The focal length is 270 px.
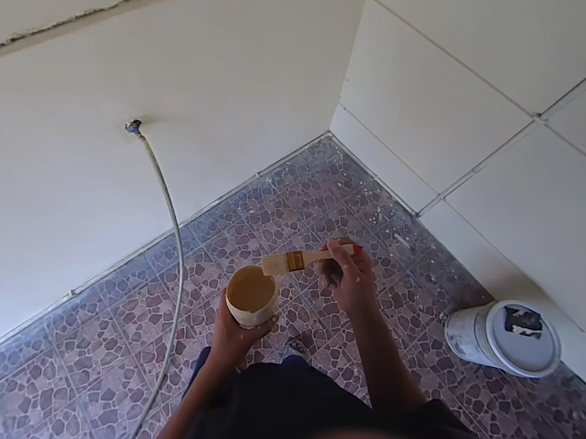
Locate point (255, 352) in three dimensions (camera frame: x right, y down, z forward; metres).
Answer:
(-0.198, 0.715, 1.434)

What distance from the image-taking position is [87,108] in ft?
4.16

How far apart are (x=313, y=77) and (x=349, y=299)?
1498mm

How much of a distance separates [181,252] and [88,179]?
2.042 ft

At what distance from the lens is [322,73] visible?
5.082ft

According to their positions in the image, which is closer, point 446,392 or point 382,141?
point 446,392

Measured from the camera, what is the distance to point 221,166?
167.2 centimetres

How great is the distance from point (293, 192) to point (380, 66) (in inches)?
34.68

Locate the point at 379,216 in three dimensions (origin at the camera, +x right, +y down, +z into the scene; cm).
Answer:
(56.6, -2.1, 174.5)

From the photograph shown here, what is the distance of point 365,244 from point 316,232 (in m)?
0.31

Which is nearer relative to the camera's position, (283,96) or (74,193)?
(74,193)

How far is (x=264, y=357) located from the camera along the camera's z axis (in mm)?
1423

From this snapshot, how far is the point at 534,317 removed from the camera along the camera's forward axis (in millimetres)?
1190

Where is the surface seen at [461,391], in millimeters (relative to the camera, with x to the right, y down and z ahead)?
(905, 921, 1429)

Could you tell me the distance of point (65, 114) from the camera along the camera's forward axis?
47.85 inches

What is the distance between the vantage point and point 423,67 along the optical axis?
134.9 centimetres

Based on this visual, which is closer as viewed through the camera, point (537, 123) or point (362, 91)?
point (537, 123)

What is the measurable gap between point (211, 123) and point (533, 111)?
57.95 inches

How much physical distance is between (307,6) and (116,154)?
4.018ft

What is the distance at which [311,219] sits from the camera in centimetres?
173.5

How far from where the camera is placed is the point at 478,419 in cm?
139.2
